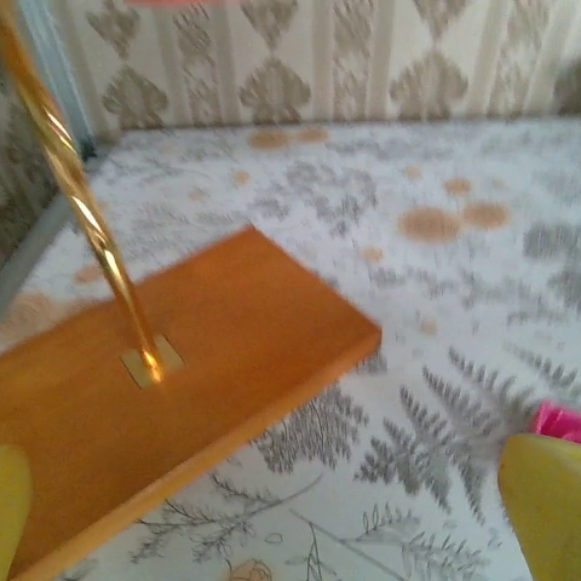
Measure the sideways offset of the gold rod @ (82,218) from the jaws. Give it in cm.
The side offset from the fingertips to the gold rod @ (82,218) works out to 7 centimetres left.
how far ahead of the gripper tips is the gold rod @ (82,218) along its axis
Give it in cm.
Moving straight along its axis, the tool tip reaches the level of the gold rod @ (82,218) after 11 centimetres.
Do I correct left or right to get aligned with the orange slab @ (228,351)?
In the photo, the orange slab @ (228,351) is found to the left of the gripper.
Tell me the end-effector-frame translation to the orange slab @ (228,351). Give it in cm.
The TCP reaches the orange slab @ (228,351) after a tool-frame translation of 2 centimetres left, 6 centimetres down and 14 centimetres forward.
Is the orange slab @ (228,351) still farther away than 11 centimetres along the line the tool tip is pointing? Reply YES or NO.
YES
